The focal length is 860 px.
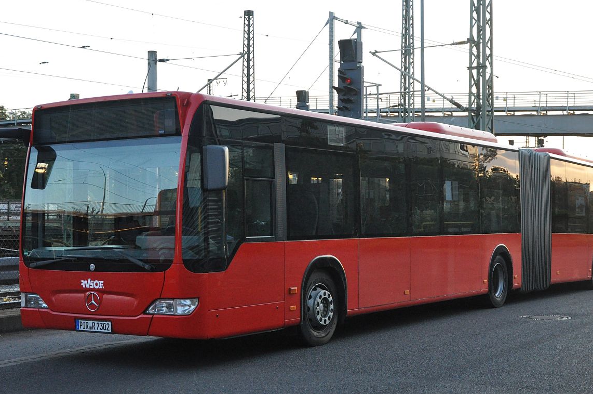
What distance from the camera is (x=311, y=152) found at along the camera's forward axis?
10.6 m

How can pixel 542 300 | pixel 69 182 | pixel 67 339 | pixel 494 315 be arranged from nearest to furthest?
pixel 69 182, pixel 67 339, pixel 494 315, pixel 542 300

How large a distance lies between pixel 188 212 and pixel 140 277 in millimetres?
835

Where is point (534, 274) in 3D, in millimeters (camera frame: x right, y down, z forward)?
(4688, 1518, 16917)

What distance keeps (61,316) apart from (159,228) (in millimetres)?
1607

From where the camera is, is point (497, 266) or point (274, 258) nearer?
point (274, 258)

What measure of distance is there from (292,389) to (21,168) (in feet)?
252

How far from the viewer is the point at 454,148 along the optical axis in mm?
14138

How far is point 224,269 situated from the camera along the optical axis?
902cm

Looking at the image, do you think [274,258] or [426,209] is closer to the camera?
[274,258]

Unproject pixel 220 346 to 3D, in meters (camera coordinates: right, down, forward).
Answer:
(-0.95, 1.88, 10.86)

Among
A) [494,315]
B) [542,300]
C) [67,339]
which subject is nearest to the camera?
[67,339]

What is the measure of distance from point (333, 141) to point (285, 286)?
212cm

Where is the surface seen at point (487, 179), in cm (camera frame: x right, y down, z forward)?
(339, -31, 1518)

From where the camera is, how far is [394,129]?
12428mm

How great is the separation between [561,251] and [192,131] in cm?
1157

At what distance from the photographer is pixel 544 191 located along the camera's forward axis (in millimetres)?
17516

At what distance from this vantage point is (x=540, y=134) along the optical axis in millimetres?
60473

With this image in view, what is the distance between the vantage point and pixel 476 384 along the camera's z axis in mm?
7845

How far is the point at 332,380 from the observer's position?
8.19 m

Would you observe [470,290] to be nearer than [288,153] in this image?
No

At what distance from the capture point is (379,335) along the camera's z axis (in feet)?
38.2

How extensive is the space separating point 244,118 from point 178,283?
2052 millimetres
